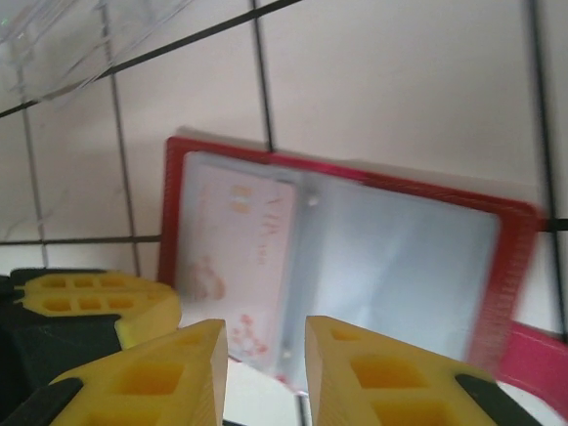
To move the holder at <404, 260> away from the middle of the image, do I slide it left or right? Right
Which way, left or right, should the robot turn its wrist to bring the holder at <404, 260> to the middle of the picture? Right
